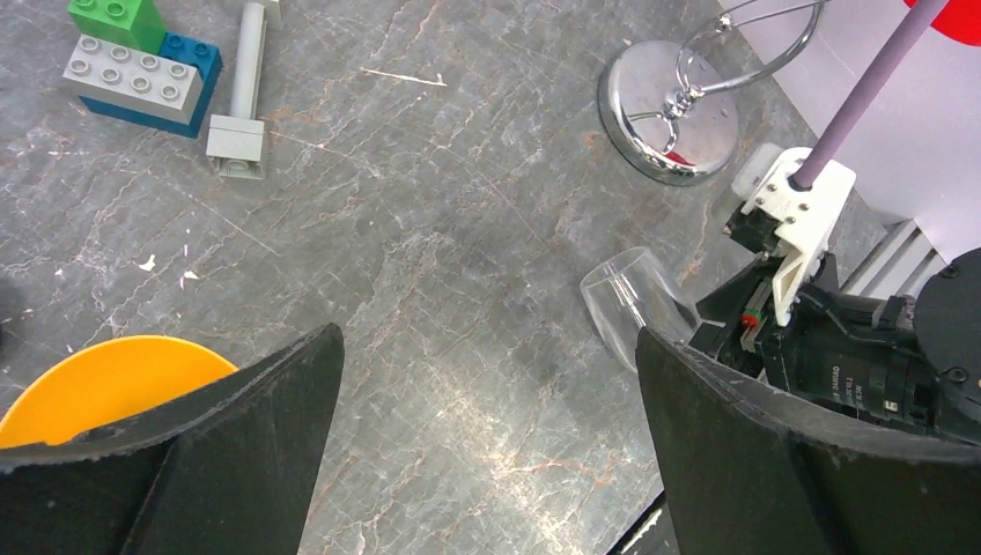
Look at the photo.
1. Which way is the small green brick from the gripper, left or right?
Left, no doubt.
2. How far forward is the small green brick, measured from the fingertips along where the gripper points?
22.3 cm forward.
